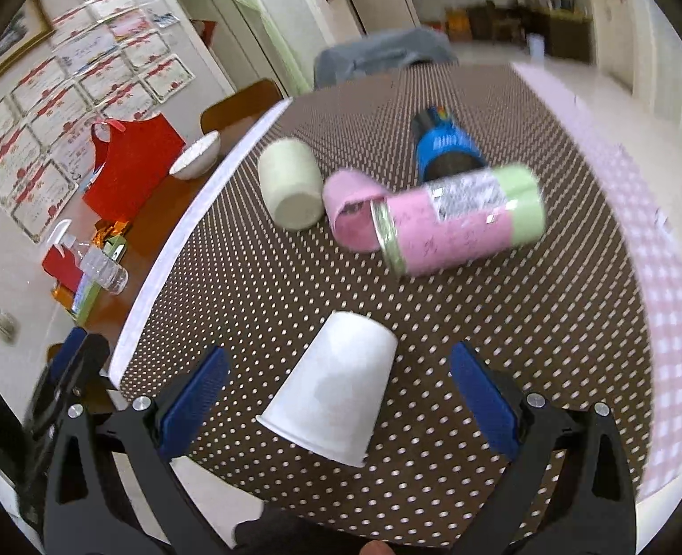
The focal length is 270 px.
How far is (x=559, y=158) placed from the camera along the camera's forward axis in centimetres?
22.8

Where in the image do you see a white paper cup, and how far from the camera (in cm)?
(334, 388), 14.9 cm

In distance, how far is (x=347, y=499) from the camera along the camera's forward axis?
146mm

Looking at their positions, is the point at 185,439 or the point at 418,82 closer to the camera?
the point at 185,439

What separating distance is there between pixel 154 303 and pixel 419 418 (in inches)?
15.94

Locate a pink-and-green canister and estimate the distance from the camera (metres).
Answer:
(462, 215), 0.171 metres

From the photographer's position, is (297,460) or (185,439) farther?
(297,460)

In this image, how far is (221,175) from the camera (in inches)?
20.60

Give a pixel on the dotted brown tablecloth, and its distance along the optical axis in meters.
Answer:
[258,277], 0.302 meters

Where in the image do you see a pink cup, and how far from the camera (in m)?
[351,211], 0.231 m

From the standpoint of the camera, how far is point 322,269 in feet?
0.897

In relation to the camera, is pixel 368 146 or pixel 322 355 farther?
pixel 368 146

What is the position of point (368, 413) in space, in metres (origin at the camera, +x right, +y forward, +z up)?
(0.017, 0.152, -0.082)

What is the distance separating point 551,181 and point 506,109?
18.6 centimetres

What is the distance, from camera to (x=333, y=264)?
0.893 feet

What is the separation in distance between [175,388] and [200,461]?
20.0 centimetres

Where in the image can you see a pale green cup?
(291, 188)

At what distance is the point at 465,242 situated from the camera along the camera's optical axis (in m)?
0.178

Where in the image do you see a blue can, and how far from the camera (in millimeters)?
[447,146], 213 millimeters

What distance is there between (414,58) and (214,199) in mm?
738

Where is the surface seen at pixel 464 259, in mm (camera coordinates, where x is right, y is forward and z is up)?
(92, 190, 13)

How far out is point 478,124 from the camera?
0.311m

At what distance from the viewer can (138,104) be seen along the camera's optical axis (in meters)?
0.775
